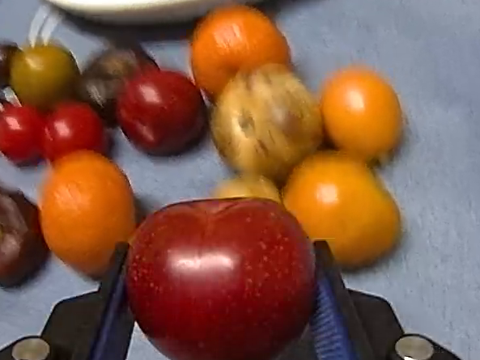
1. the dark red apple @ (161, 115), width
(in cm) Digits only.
3.9
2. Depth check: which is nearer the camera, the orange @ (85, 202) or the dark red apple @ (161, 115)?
orange
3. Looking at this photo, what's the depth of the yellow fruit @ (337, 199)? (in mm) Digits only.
157
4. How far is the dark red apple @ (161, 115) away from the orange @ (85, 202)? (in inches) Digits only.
2.2
